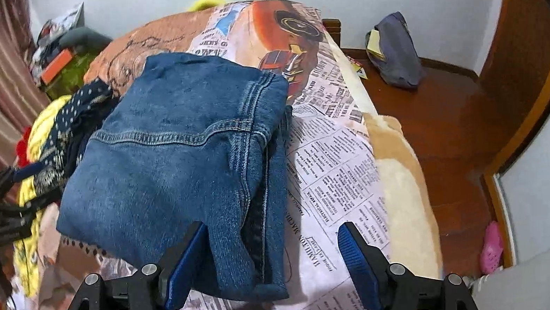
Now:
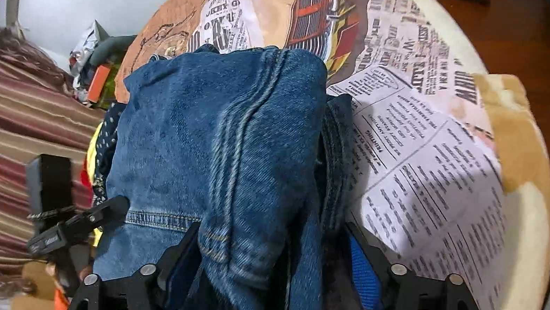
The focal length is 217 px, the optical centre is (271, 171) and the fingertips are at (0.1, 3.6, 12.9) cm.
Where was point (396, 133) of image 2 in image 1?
[313, 130]
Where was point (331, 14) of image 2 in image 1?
[285, 72]
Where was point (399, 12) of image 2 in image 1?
[329, 80]
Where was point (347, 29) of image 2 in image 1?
[293, 83]
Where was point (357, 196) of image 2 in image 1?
[291, 151]
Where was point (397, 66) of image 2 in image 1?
[319, 105]
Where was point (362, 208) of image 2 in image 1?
[294, 155]
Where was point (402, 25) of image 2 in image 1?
[328, 86]
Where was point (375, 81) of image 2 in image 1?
[304, 110]
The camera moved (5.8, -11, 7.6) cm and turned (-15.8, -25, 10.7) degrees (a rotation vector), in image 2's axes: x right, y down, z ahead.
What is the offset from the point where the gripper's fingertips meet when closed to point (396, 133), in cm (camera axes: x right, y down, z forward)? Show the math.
In image 1: (313, 130)
Lens distortion: large, but it mostly cancels out here
Corrected for the turn = (313, 130) rotated by (15.8, 25, -10.7) degrees = (422, 24)
Shift in y = 24 - 133 = -109 px
Pixels from centre = 24 - 171 = -147 px
Depth = (focal length · move down - pixels from centre · move ahead) / shift = (217 · (-11) - (-147) · 7.6) / (-109) = (-2387 - (-1117.2)) / (-109) = -1269.8 / (-109) = 11.6 cm
Right of the camera ≈ 7.7 cm
Down from the camera ≈ -2.3 cm
Offset = (right, down, depth) - fingertips = (7.7, -2.3, 11.6) - (0.1, 3.6, 12.9) = (7.6, -5.9, -1.3) cm
Would the fingertips close on that exact spot? no
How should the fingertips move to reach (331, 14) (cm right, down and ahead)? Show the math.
In image 1: (285, 72)
Lens distortion: too large to triangulate
Estimated depth ≈ 21.0 cm
Right of the camera ≈ 7.5 cm
Down from the camera ≈ -19.6 cm
Offset = (right, down, depth) - fingertips = (7.5, -19.6, 21.0) - (0.1, 3.6, 12.9) = (7.4, -23.2, 8.1) cm
Would the fingertips close on that exact spot? no
